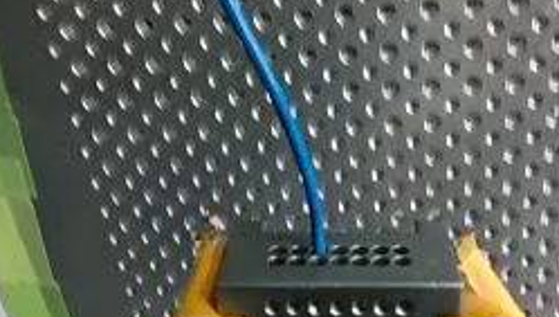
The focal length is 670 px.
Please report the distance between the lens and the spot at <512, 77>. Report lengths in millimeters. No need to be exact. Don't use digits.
Three hundred twenty-six millimetres
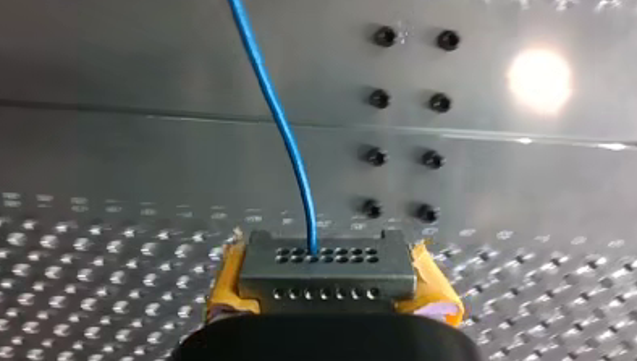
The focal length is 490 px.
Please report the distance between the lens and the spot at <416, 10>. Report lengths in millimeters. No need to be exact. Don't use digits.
Two hundred thirty-nine millimetres
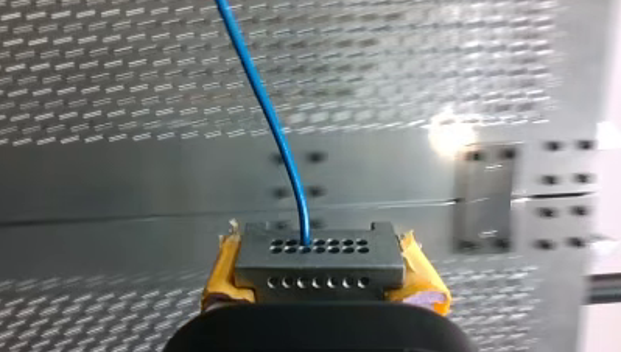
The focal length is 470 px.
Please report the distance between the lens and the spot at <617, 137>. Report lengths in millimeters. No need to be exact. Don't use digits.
Four hundred thirty-eight millimetres
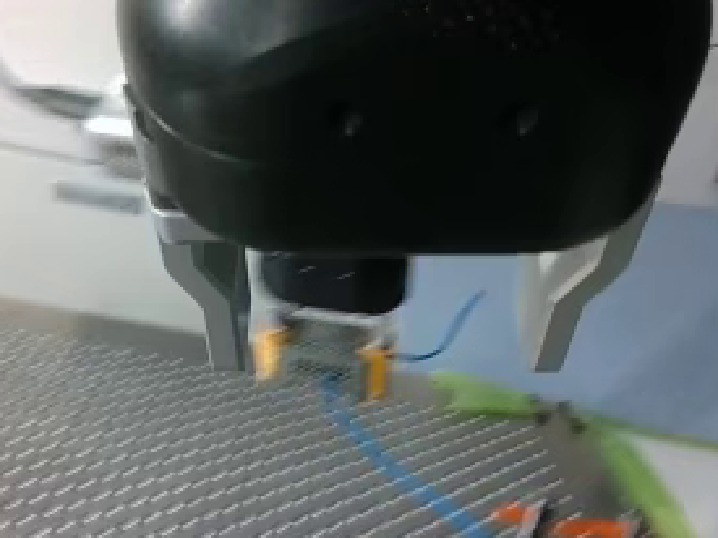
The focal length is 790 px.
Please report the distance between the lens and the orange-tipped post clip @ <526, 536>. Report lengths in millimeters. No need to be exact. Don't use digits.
One hundred ninety-seven millimetres
